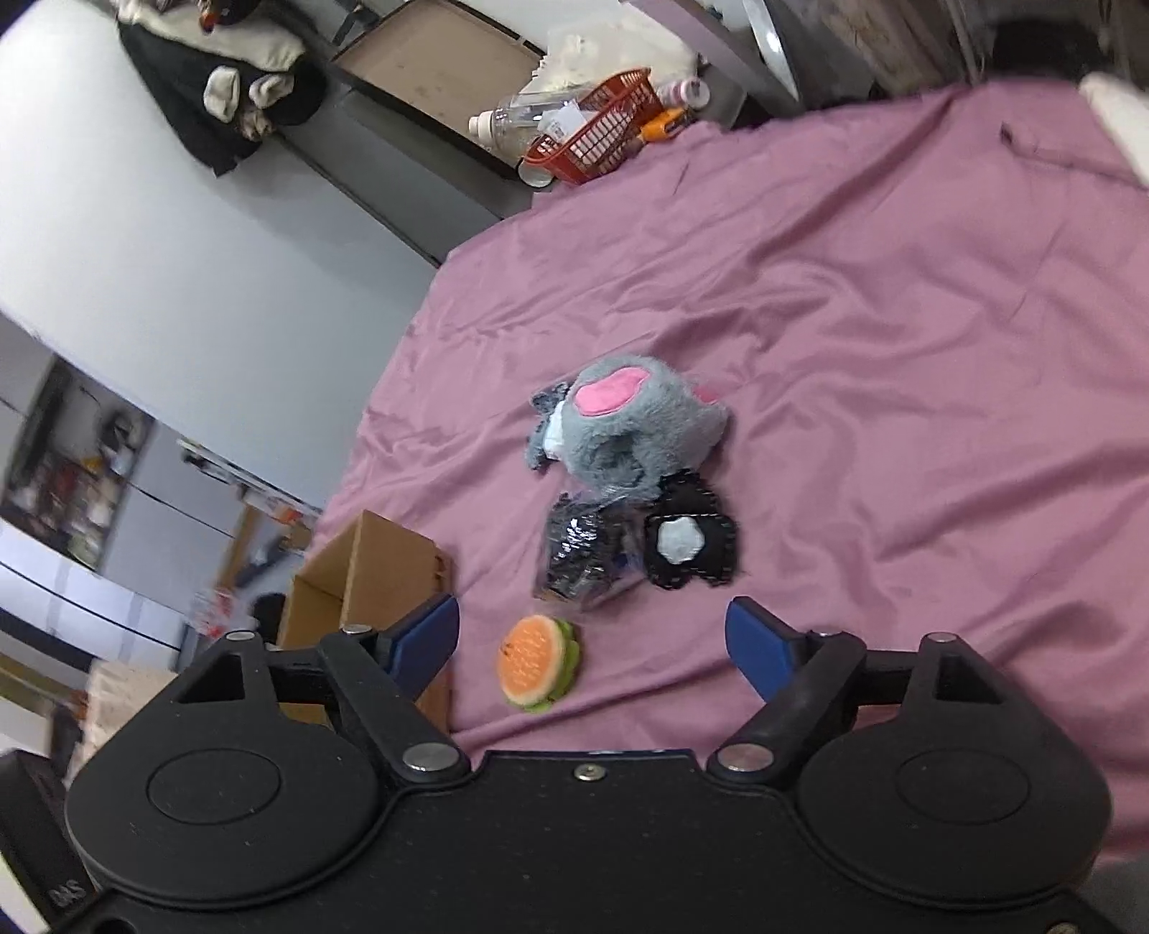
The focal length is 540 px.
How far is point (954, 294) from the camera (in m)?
0.244
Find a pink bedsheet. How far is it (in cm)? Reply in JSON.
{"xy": [911, 303], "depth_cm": 26.1}
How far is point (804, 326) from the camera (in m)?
0.304
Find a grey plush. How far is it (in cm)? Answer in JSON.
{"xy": [664, 432], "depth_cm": 27.7}
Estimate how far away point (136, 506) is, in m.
1.798
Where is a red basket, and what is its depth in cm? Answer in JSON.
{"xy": [624, 102], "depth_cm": 55.9}
